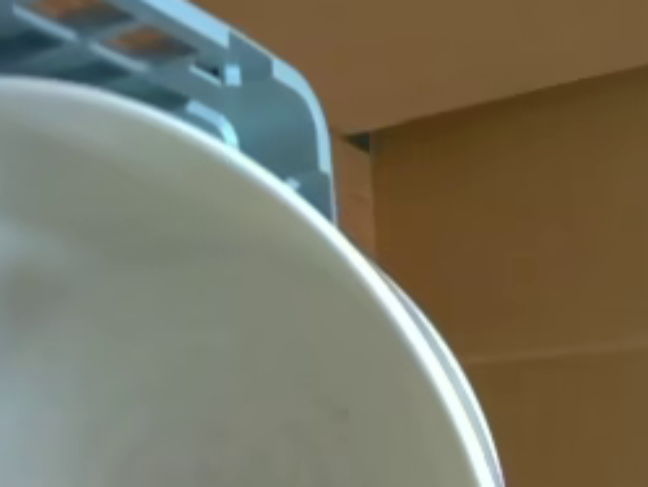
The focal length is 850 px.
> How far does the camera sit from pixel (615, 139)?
56.6 cm
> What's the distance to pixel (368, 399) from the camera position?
12.4 cm
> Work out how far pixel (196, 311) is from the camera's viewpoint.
13.3 cm
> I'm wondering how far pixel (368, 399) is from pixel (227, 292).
2.6 cm
